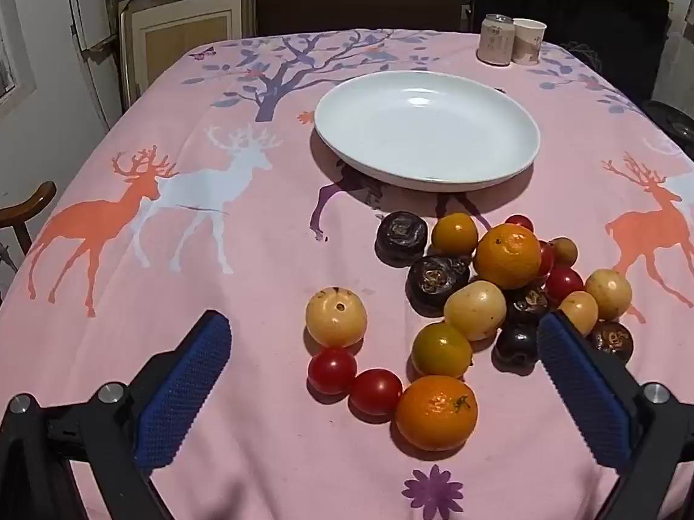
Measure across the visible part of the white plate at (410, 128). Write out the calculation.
Real size ≈ 25.1 cm
Edges: (314, 122), (539, 140)
Size in the image = √((539 - 314)² + (140 - 122)²) = 226 px
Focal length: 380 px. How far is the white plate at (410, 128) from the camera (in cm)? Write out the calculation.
Distance from the camera = focal length · real size / size in the image = 380 · 25.1 / 226 = 42.2 cm
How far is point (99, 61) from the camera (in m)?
1.175
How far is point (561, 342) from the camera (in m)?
0.086
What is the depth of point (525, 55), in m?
0.650
